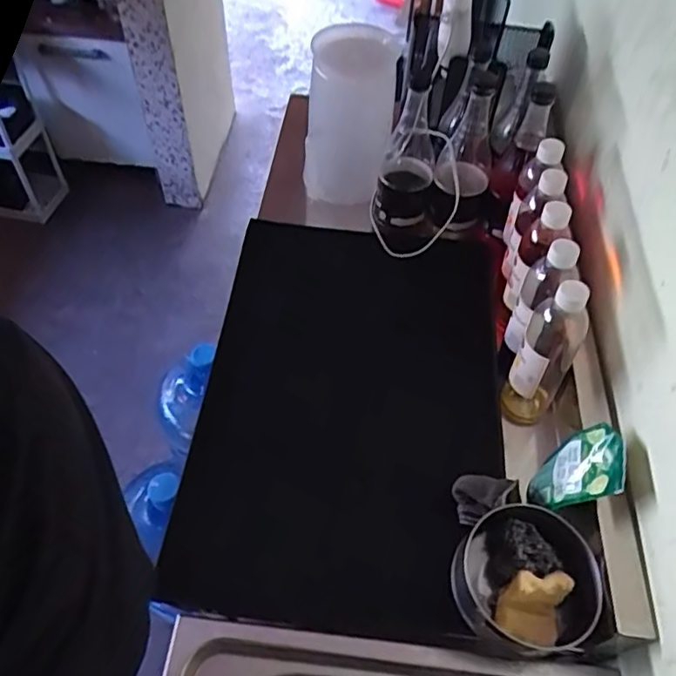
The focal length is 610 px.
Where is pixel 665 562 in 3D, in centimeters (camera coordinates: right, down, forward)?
(31.0, 21.2, 57.6)

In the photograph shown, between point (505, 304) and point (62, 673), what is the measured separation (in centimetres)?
70.1

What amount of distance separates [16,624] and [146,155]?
6.798 feet

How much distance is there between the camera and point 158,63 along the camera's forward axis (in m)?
1.755

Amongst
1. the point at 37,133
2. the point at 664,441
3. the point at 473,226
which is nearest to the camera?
the point at 664,441

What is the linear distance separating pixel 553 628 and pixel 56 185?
2.129 m

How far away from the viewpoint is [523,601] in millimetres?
631

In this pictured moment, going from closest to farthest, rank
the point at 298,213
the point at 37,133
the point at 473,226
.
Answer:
the point at 473,226, the point at 298,213, the point at 37,133

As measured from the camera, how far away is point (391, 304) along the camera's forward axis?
919 mm

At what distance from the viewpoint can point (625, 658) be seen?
642mm

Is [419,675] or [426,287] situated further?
[426,287]

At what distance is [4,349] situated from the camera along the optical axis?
21.1 cm

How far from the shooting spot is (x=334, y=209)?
1.045 metres

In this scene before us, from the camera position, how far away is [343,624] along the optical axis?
27.17 inches

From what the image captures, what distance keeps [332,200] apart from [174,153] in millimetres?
1172

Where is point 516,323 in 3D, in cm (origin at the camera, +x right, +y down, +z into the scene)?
(22.6, -1.8, 77.1)

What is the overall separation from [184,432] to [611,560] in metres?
0.913

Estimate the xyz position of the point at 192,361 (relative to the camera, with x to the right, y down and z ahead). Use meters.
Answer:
(-0.297, 0.047, 1.245)

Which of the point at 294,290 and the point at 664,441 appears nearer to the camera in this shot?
the point at 664,441

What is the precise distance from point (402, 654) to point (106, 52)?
1834mm

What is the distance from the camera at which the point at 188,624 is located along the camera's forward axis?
65.9 centimetres

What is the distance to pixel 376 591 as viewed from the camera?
0.697 m
